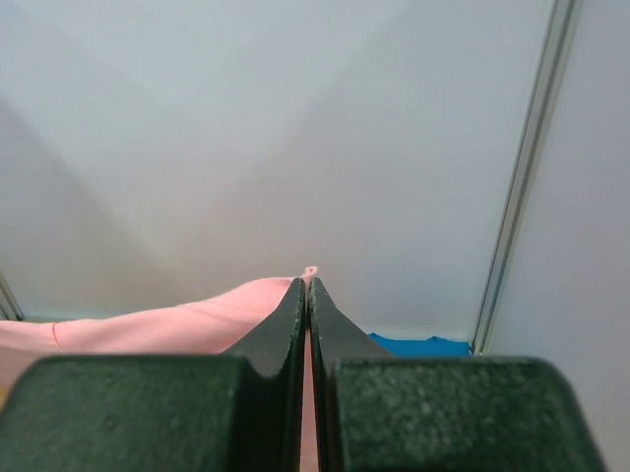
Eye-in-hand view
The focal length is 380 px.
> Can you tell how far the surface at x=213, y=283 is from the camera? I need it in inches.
approximately 35.3 inches
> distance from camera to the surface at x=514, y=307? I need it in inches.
approximately 28.9 inches
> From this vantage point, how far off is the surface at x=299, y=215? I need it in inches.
approximately 30.9 inches
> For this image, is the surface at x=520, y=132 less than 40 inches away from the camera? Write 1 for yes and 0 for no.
1
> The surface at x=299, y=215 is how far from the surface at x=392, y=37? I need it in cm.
approximately 36.4 centimeters
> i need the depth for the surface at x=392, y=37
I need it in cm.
approximately 60.7 centimeters
